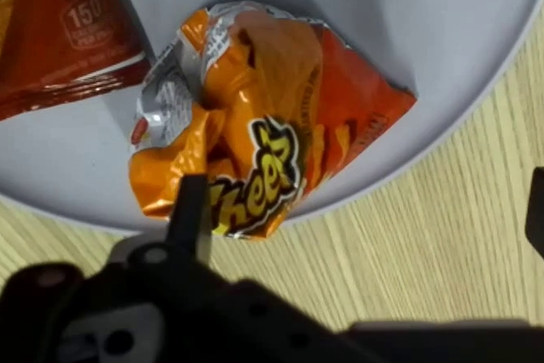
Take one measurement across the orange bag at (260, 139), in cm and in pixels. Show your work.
True span ~ 7.2 cm
Edge pixels: (158, 59), (318, 185)
Apparent span = sqrt((318 - 158)**2 + (185 - 59)**2) = 204 px
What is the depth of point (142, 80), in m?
0.226
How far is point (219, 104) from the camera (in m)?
0.181
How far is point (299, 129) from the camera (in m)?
0.180
